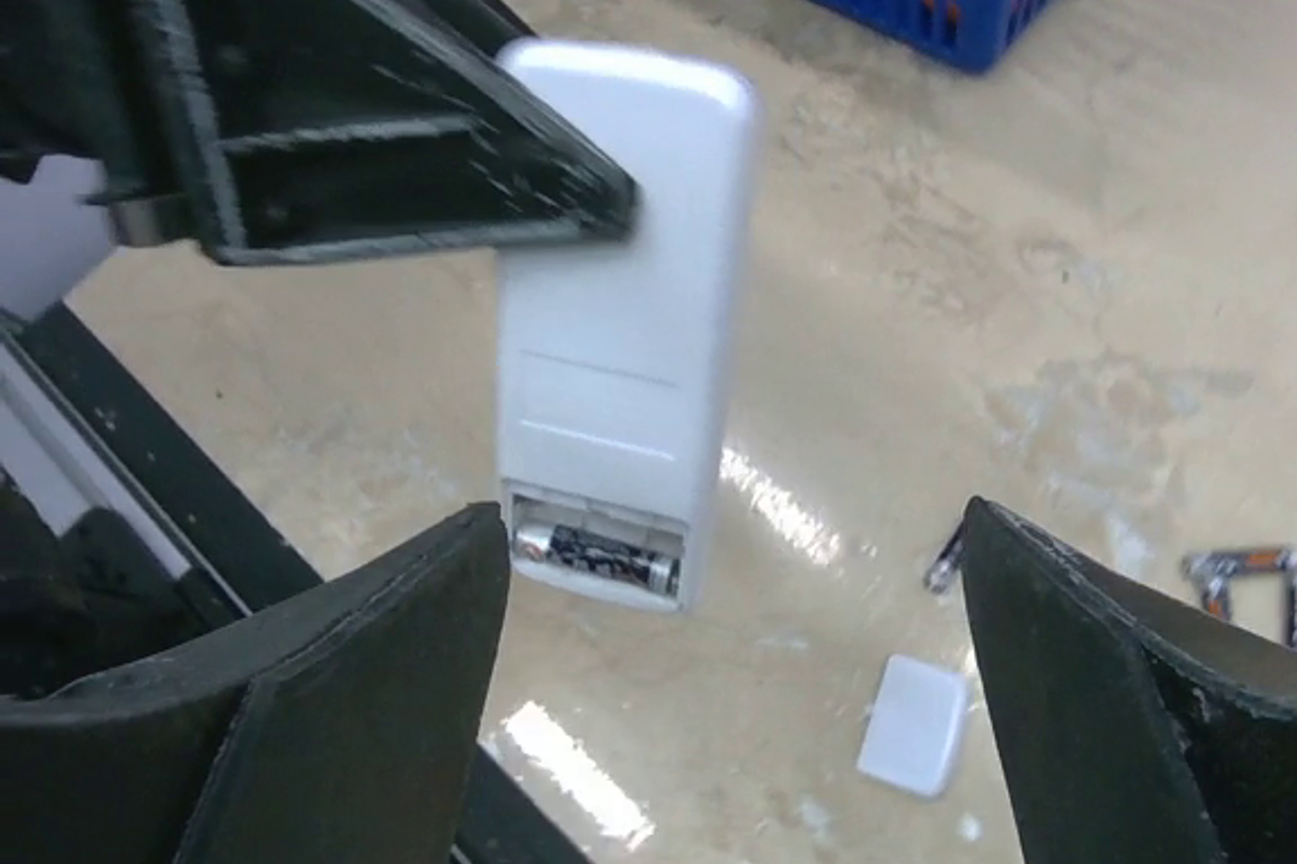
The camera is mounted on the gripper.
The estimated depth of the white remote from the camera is 0.19 m.
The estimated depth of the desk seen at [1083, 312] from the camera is 0.42 m.
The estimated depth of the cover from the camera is 0.35 m.
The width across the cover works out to 0.04 m.
